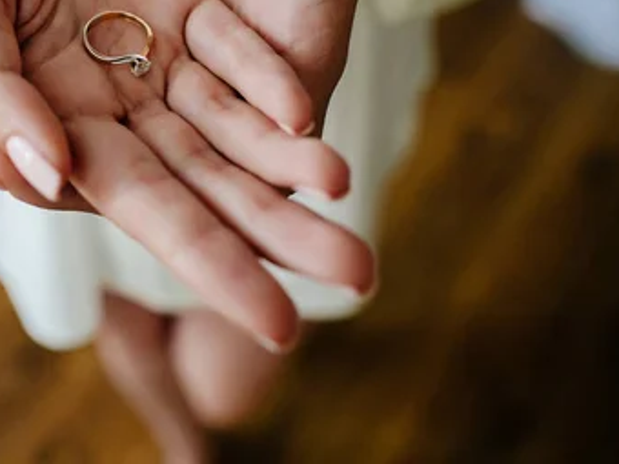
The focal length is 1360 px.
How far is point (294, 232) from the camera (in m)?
0.357
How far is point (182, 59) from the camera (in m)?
0.414
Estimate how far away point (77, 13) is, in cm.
42.5
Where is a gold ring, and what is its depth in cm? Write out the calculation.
Location: (121, 59)
Edges: (90, 20), (150, 62)
Apparent size = √((150 − 90)² + (62 − 20)²) = 73 px
Physical size ≈ 2.2 cm
Distance = focal length × physical size ÷ apparent size = 1360 × 2.2 ÷ 73 = 41.0 cm
